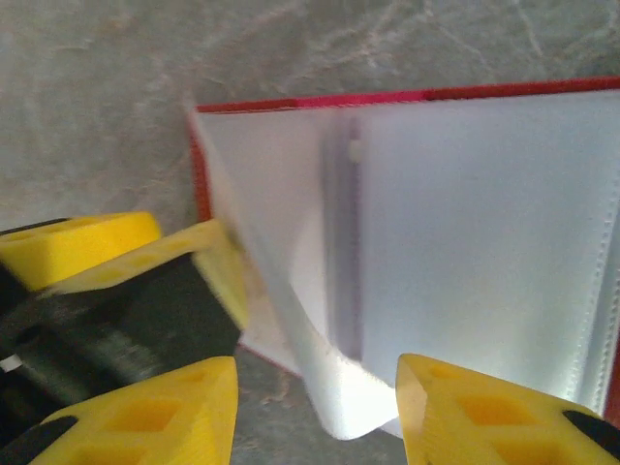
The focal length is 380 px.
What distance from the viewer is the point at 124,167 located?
206 mm

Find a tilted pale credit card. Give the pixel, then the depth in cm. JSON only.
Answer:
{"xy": [363, 412], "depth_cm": 12.8}

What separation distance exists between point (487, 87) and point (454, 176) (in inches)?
0.86

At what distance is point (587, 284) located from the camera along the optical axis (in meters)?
0.080

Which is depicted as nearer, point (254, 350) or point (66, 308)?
point (66, 308)

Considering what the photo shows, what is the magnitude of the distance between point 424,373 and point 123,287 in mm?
76

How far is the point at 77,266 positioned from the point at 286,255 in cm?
9.1

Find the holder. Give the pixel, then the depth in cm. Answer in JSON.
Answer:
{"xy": [387, 97], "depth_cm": 10.3}

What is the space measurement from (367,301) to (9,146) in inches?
14.13

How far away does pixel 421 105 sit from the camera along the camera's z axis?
0.096m

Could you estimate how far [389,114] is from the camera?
0.329ft

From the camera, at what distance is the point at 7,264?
0.456ft

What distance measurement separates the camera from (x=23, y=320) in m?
0.089

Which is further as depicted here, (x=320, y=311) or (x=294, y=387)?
(x=294, y=387)

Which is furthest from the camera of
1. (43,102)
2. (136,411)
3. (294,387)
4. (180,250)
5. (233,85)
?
(43,102)

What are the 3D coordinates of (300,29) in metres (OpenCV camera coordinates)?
(-0.004, -0.061, 0.115)

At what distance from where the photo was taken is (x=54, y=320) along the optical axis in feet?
0.287

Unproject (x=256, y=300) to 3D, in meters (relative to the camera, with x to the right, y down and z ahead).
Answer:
(-0.022, 0.028, 0.147)

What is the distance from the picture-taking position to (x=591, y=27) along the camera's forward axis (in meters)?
0.075
